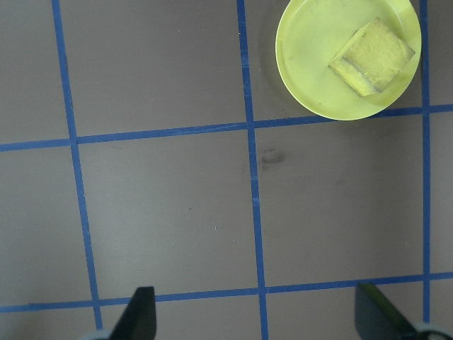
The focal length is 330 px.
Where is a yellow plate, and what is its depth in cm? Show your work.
Location: (315, 27)
Edge pixels: (277, 60), (418, 60)
Span in pixels = 418 - 277 = 141 px
Physical span: about 17.7 cm
Depth = focal length * physical span / span in pixels = 330 * 17.7 / 141 = 41.4 cm
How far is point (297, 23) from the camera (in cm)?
41.9
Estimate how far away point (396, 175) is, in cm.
44.9
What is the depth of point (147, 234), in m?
0.462
